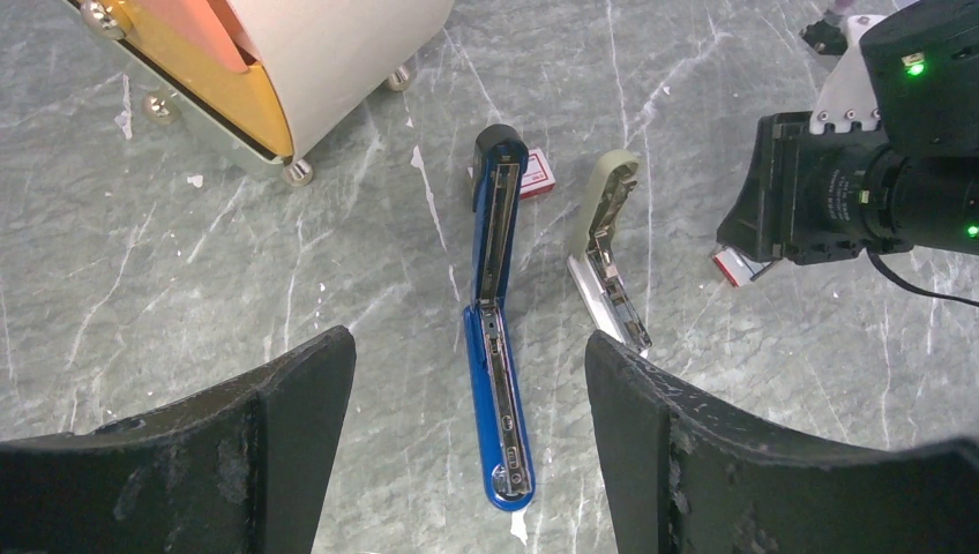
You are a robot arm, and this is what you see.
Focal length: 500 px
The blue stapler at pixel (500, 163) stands 15.1 cm high.
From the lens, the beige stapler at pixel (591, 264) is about 39.4 cm away.
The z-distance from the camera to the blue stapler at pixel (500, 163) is 27.9 cm.
